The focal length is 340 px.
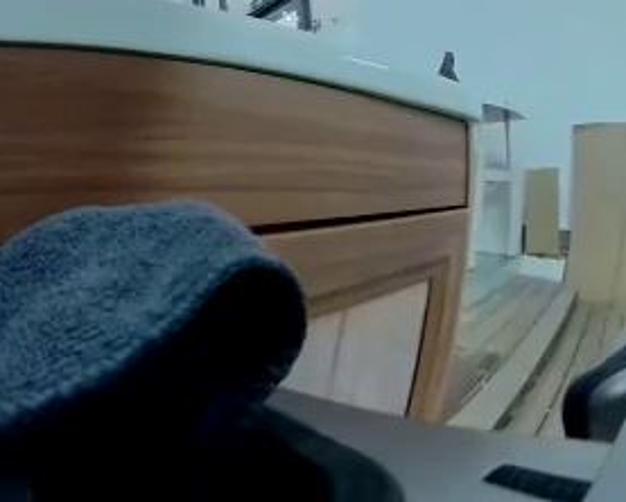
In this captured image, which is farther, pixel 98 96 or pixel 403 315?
pixel 403 315

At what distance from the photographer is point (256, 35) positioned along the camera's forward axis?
0.14 meters

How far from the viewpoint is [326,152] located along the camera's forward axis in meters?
0.18

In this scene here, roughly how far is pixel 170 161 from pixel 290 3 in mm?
4340

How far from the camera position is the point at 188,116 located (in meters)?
0.12

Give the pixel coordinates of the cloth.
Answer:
(93,315)

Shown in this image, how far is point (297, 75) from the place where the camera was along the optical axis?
0.16m

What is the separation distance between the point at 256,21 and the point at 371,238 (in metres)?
0.14

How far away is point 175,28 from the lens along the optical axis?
10.9 cm

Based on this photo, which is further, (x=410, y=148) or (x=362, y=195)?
(x=410, y=148)

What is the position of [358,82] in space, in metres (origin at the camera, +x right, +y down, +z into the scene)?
(0.030, -0.092, 0.186)

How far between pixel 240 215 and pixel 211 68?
0.213ft

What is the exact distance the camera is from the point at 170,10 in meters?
0.11

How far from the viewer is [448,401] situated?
855 mm

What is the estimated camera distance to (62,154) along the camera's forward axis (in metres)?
0.09

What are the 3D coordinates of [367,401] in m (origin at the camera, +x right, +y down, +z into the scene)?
(0.046, 0.114, 0.269)

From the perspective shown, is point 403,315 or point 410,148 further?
point 403,315

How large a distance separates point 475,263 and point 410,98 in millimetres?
1857
